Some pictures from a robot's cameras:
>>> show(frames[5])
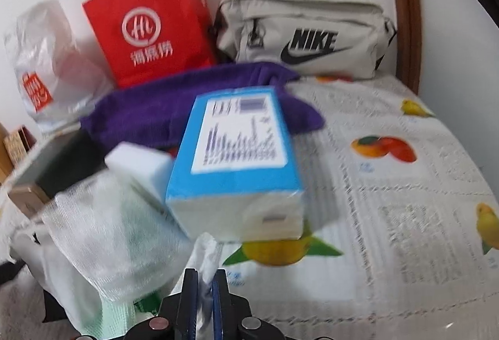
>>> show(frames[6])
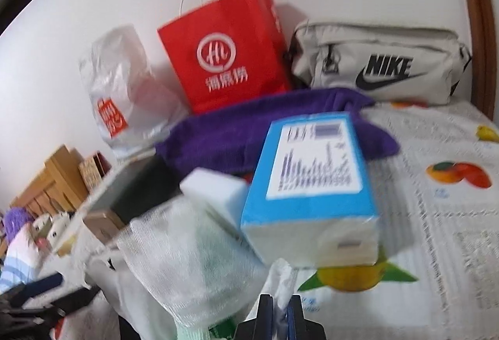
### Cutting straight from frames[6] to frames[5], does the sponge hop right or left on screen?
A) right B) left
B

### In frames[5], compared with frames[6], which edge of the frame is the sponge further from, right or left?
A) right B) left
A

